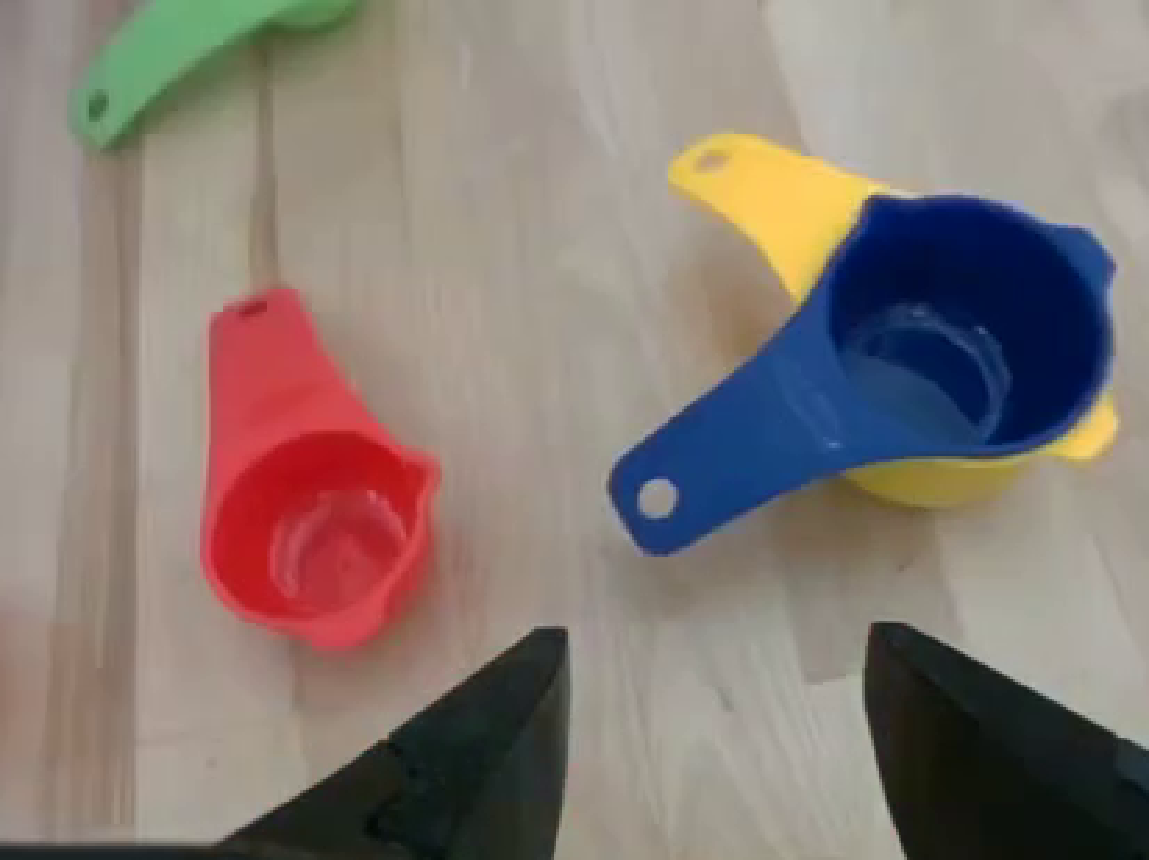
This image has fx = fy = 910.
gripper aperture needed for the red cup (centimeters)? Answer in JSON. Answer: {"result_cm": 6.2}
From this vantage point, how far off is the red cup (centimeters)? Answer in JSON. Answer: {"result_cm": 25.7}
